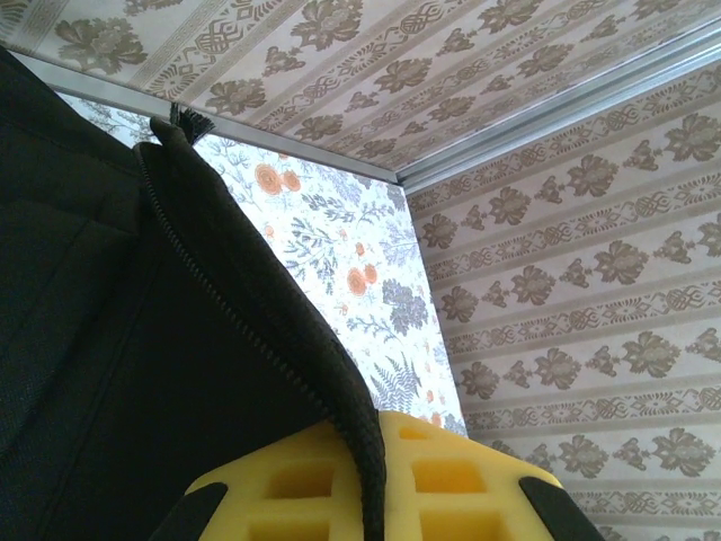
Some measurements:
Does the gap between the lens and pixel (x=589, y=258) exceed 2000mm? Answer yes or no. No.
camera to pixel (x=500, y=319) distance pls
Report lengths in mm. 764mm.
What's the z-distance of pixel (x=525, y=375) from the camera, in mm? 740mm.
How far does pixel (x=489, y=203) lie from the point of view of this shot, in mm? 770mm.
